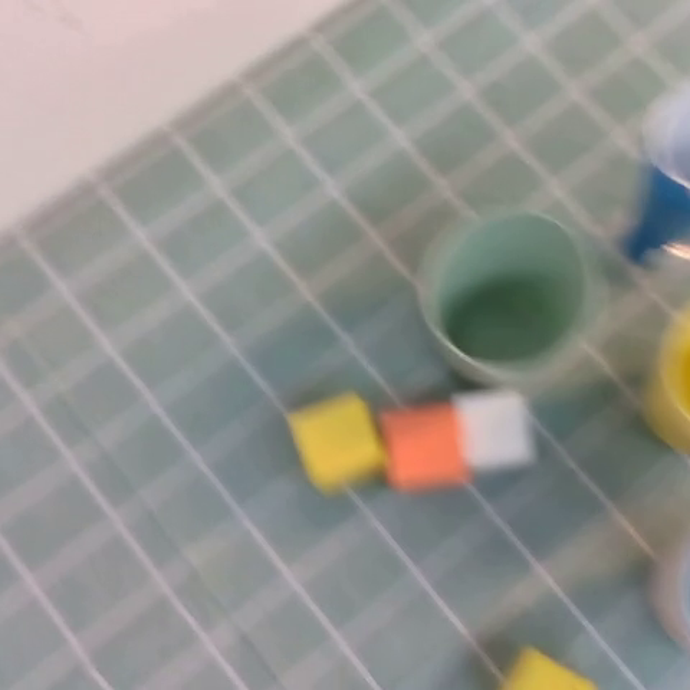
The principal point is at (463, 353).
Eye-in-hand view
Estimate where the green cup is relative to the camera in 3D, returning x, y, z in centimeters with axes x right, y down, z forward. (2.5, -3.9, 46.0)
